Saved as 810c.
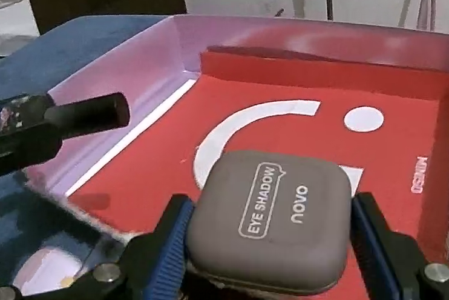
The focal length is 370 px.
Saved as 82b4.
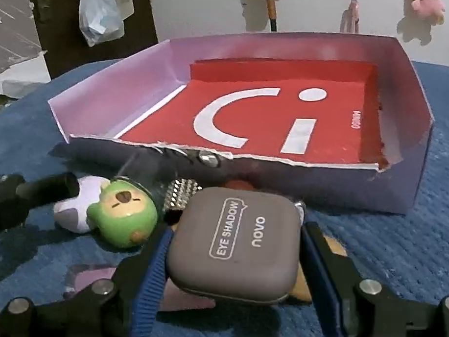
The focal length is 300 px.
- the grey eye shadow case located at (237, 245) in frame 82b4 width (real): 46mm
